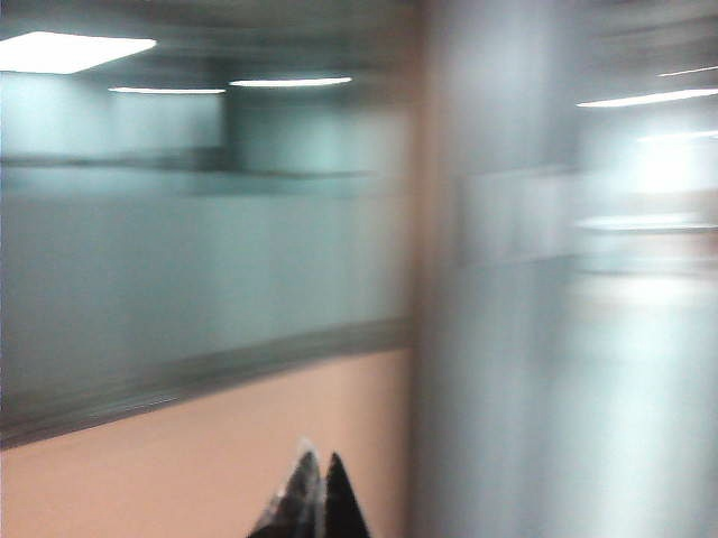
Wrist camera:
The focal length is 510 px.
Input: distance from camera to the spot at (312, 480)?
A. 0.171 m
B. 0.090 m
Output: B
